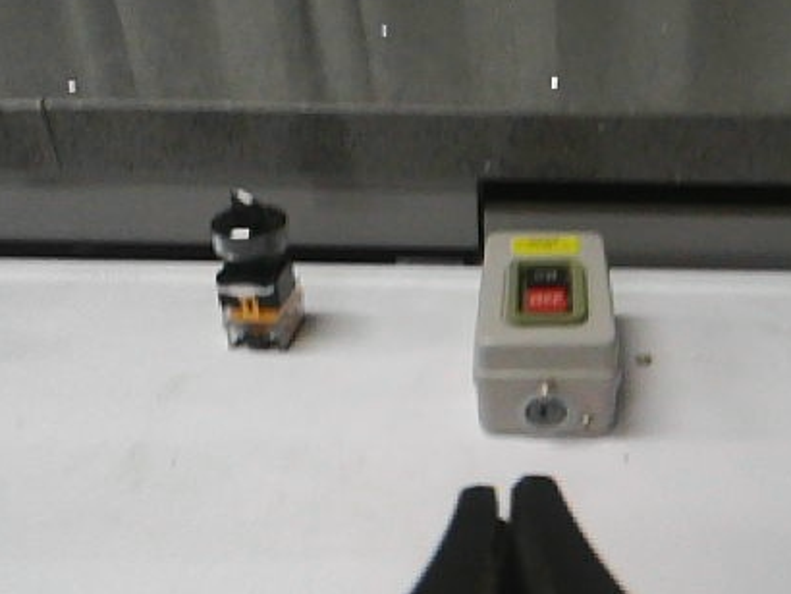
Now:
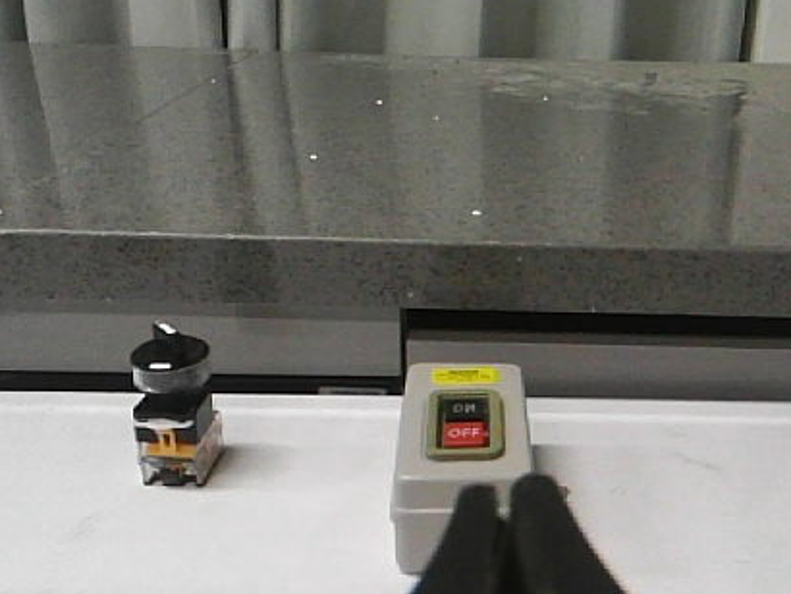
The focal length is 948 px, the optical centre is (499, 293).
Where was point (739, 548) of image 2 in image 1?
out of view
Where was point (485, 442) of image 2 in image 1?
[567, 309]
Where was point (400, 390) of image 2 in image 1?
[478, 259]
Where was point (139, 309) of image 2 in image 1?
[216, 181]
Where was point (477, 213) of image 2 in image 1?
[554, 83]
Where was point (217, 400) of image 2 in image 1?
[296, 269]
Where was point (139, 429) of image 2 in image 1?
[223, 295]
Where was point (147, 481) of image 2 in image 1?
[232, 344]
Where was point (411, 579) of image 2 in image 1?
[493, 441]
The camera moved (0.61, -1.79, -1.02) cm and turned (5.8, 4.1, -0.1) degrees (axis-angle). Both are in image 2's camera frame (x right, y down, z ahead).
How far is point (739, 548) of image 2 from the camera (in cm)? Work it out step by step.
In image 1: out of view, so can't triangulate
Depth ~ 42.1 cm
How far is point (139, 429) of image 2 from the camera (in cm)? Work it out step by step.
In image 1: (223, 295)
Lens distortion: small
Without the rotation = (223, 295) rotated by (-5.8, -4.1, 0.1) degrees = (146, 392)
Disparity in y = 392 - 429 = -37 px
Pixels from centre = 392 - 293 = 99 px
Depth = (focal length * move down - pixels from centre * move ahead) / disparity = (948 * (-1.79) - 99 * (-1.02)) / (-37) = (-1696.92 - (-100.98)) / (-37) = -1595.94 / (-37) = 43.1 cm
